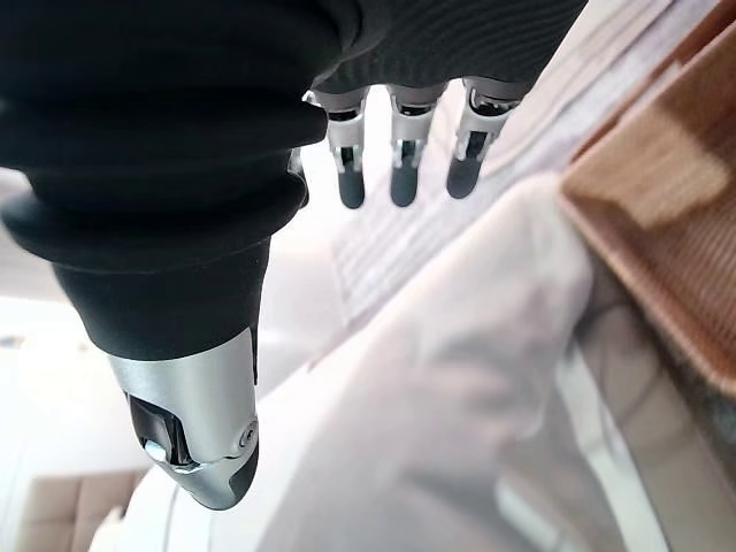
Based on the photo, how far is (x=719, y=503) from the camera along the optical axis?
28.9cm

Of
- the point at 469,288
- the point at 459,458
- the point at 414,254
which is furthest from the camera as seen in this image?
the point at 414,254

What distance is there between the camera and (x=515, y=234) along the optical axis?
0.439 meters

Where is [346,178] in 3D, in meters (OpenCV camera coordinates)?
(-0.003, -0.054, 0.169)

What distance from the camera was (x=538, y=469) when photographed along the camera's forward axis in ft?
1.086

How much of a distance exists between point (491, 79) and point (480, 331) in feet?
1.010

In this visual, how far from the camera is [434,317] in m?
0.397

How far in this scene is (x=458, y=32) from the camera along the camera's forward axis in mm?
83

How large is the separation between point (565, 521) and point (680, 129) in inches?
16.93

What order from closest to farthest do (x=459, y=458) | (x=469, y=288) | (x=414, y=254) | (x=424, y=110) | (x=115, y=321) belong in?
(x=115, y=321), (x=424, y=110), (x=459, y=458), (x=469, y=288), (x=414, y=254)

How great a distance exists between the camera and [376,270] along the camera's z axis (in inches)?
45.00

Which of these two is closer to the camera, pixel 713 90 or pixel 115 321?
pixel 115 321

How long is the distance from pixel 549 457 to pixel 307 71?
39.3 centimetres

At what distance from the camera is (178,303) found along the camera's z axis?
0.063 meters

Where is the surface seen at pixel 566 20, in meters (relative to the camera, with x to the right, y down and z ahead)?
(0.050, -0.065, 0.085)

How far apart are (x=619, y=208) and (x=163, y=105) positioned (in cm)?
56.6

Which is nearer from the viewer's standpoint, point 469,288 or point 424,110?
point 424,110

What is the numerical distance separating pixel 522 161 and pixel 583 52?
202 millimetres

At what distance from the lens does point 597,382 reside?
0.372 m

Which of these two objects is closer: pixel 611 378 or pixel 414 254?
pixel 611 378

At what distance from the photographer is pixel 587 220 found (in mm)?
418

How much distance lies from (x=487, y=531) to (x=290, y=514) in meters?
0.219

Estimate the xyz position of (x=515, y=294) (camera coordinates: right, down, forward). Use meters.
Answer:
(0.180, 0.001, 0.402)
